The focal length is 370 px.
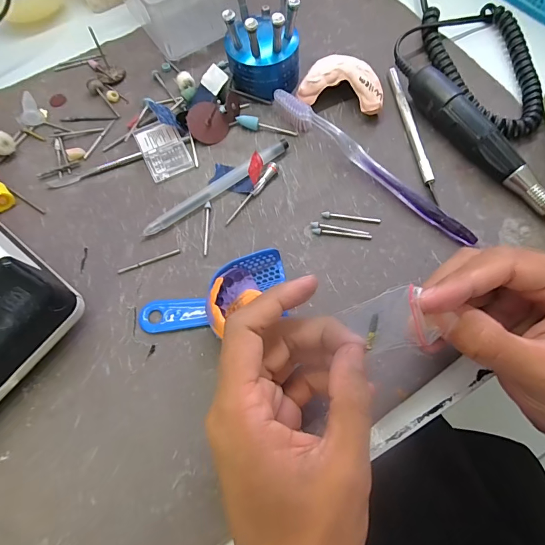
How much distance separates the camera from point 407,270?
0.252 meters

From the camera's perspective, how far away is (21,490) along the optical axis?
22.5 centimetres

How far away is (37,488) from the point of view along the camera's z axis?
224 millimetres

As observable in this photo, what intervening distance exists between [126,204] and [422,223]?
0.719ft

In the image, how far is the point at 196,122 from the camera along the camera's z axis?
0.292 meters

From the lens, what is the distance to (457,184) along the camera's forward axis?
27.2cm

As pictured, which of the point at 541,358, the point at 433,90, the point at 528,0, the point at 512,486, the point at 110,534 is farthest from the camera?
the point at 512,486

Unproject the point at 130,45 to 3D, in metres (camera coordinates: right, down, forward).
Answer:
(-0.132, -0.211, 0.340)

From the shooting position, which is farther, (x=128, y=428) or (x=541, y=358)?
(x=128, y=428)

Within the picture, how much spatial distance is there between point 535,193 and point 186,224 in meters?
0.249

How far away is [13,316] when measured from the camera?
0.653 feet

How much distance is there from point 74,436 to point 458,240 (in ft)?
0.892

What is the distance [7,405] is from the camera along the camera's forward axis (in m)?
0.234

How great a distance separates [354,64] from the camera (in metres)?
0.284

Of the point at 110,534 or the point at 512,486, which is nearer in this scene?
the point at 110,534

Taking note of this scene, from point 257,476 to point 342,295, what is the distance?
128 millimetres

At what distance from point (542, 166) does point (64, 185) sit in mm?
367

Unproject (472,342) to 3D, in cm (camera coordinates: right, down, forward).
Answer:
(9.1, 3.2, 16.7)

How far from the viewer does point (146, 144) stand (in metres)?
0.288

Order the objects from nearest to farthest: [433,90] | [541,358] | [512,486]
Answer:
[541,358] < [433,90] < [512,486]

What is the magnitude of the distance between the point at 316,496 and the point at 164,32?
1.111 feet

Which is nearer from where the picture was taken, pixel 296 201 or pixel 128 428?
pixel 128 428

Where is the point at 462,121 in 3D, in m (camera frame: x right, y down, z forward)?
(0.140, -0.111, 0.262)
